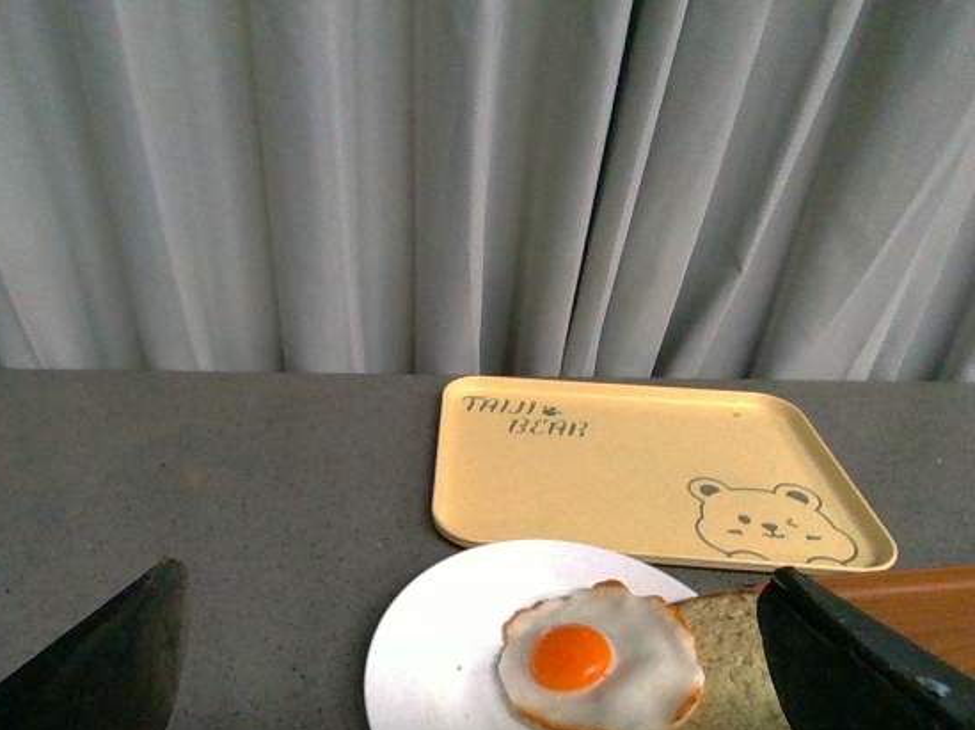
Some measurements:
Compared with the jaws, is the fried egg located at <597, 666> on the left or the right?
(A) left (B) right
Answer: (B) right
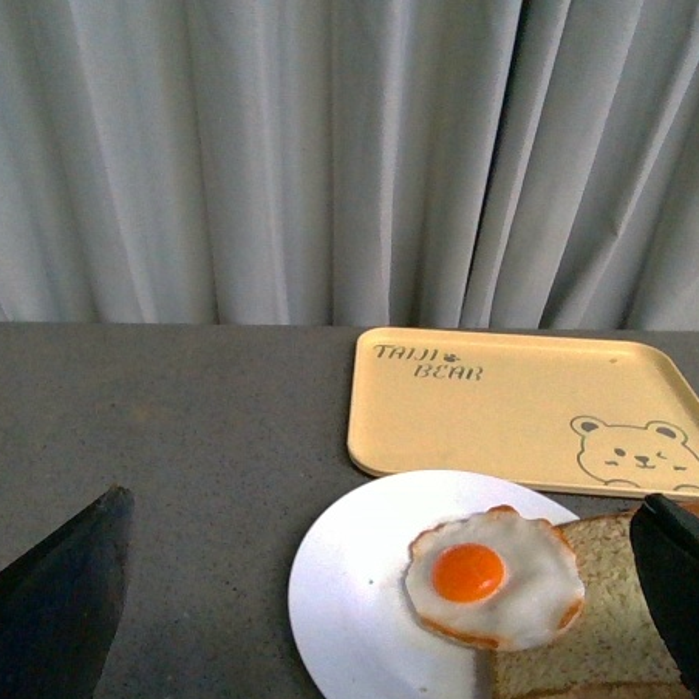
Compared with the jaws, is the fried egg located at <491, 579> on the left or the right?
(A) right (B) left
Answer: (A) right
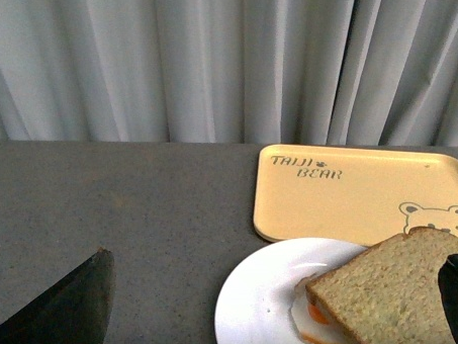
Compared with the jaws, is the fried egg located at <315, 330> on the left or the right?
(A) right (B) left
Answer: (A) right
